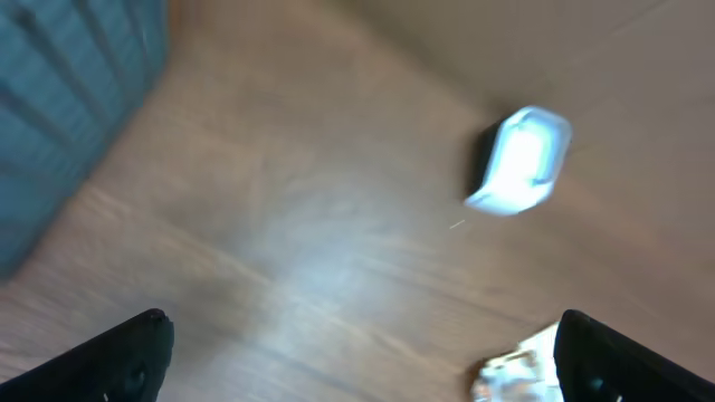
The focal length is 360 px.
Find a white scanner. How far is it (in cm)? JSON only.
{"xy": [520, 160], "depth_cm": 47.8}
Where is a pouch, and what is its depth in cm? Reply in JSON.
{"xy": [520, 377], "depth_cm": 48.7}
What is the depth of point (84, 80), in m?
0.273
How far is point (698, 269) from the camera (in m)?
0.658
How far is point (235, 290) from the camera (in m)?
0.406
